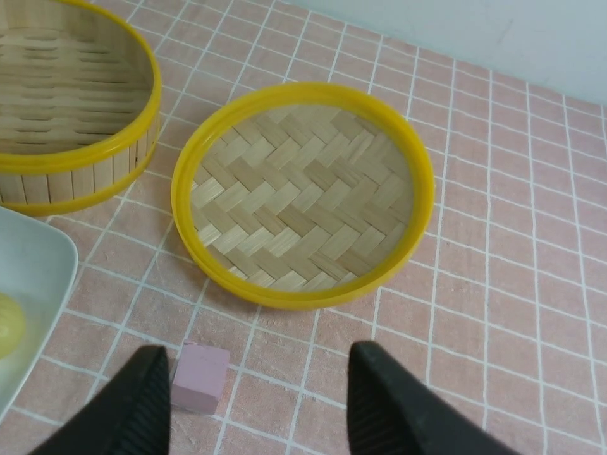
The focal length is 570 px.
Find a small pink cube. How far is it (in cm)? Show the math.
Pixel: (198, 384)
Edges: (191, 410), (207, 346)
Span in pixels = √((207 − 191)² + (410 − 346)²) = 66 px
True span ≈ 4.7 cm
Depth = focal length × true span ÷ span in pixels = 570 × 4.7 ÷ 66 = 40.6 cm
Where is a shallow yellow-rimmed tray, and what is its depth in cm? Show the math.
Pixel: (301, 187)
Edges: (175, 218), (431, 173)
Span in pixels = √((431 − 175)² + (218 − 173)²) = 260 px
True span ≈ 22.2 cm
Depth = focal length × true span ÷ span in pixels = 570 × 22.2 ÷ 260 = 48.7 cm
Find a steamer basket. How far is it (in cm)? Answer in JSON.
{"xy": [23, 76], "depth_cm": 55.1}
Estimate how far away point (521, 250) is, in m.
0.560
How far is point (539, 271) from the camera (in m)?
0.547
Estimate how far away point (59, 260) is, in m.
0.450
